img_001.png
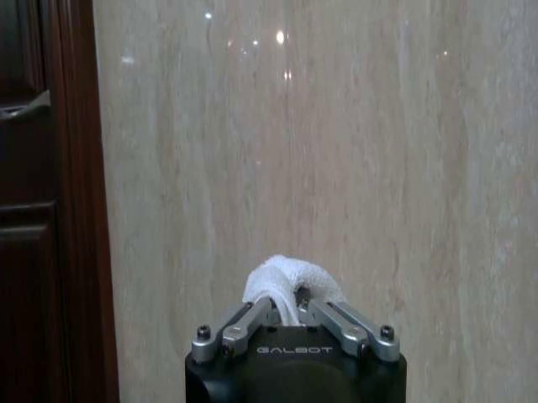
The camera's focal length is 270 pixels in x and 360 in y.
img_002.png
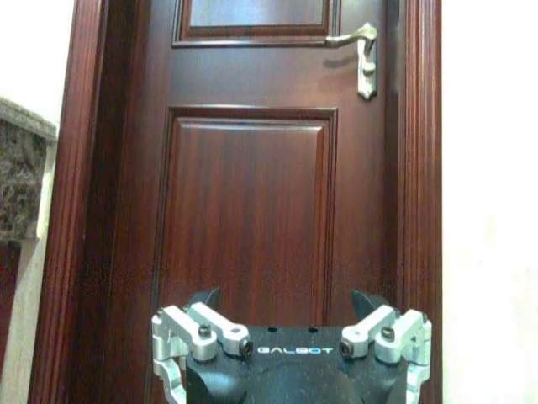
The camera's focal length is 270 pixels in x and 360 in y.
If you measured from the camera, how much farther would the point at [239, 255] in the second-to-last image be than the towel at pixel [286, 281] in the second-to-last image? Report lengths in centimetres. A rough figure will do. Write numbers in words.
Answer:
fourteen centimetres
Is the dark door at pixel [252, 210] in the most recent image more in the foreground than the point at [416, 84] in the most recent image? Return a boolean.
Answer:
false
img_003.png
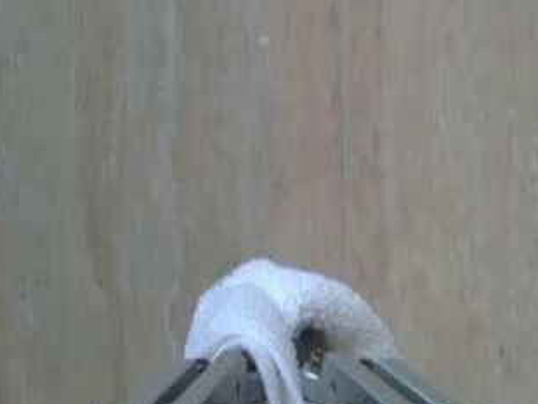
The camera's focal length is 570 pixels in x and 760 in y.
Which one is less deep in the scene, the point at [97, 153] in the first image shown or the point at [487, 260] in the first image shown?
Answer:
the point at [487, 260] in the first image shown
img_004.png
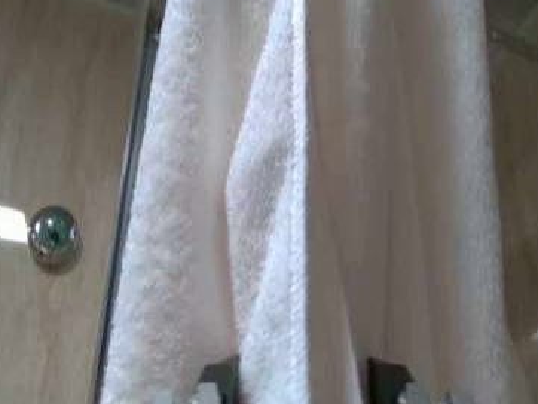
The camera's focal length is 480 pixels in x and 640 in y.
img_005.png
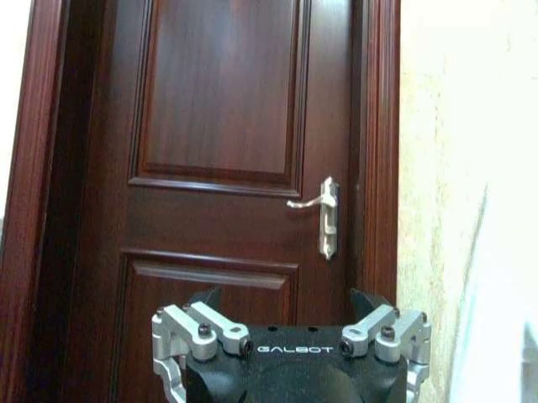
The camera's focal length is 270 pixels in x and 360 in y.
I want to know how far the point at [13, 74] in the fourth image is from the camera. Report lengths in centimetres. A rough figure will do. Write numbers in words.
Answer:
one hundred five centimetres
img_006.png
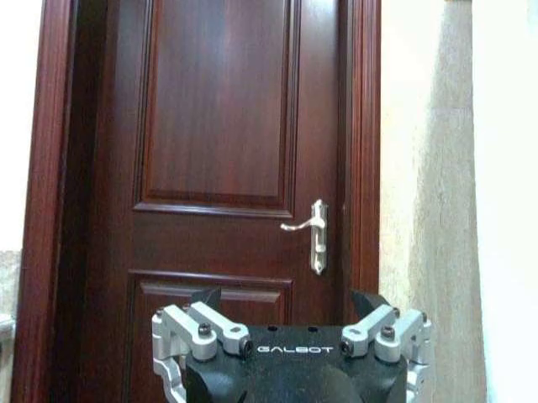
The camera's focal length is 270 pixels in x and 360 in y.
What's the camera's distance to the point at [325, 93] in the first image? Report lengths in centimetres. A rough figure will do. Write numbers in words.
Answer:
thirty-one centimetres
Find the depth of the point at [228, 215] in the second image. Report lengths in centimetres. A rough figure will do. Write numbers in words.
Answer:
sixty-eight centimetres
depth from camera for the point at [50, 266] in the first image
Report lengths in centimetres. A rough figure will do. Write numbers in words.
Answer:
forty-nine centimetres
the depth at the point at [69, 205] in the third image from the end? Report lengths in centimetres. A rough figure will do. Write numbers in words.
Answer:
ninety-eight centimetres
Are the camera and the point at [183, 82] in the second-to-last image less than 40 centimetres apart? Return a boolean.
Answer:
false
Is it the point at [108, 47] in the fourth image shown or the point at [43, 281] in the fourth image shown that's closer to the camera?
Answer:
the point at [43, 281] in the fourth image shown
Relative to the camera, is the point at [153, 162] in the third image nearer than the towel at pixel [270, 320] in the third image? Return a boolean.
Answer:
false
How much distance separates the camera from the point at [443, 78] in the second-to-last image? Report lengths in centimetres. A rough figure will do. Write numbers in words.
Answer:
fifty-nine centimetres
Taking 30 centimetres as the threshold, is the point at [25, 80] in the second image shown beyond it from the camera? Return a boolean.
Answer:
true
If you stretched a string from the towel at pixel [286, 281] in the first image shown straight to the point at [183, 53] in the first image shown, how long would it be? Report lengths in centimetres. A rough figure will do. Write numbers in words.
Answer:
twenty-six centimetres
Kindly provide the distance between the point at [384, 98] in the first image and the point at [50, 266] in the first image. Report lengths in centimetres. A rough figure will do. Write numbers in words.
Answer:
fifty-eight centimetres
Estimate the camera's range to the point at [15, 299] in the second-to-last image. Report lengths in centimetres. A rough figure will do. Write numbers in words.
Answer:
fifty-six centimetres
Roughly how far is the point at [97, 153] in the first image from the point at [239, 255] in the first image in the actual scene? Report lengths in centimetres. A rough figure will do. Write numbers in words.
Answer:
twenty centimetres
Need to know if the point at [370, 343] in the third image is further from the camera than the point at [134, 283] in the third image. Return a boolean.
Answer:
false
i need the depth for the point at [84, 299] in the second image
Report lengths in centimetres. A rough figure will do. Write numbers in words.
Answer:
sixty-one centimetres
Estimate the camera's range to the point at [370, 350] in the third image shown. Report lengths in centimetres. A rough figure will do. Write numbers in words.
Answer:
twenty centimetres
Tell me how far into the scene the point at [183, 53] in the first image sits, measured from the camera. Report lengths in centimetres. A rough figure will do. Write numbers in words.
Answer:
thirty-three centimetres
